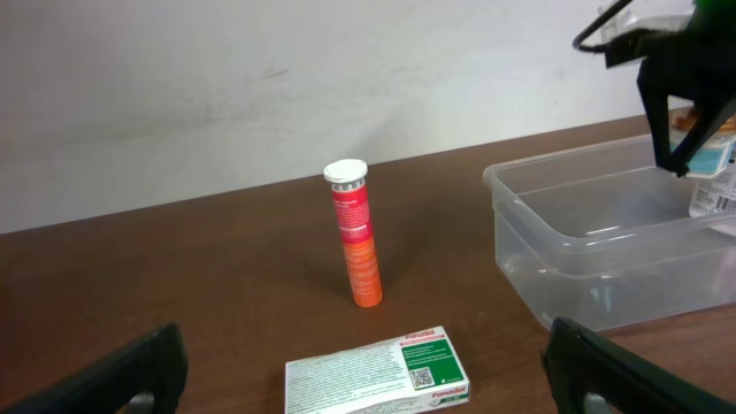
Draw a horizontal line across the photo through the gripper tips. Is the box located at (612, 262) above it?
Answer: Yes.
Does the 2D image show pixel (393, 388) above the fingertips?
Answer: No.
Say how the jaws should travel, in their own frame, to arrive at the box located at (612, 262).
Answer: You'd move 16 cm right, 7 cm down and 13 cm forward.
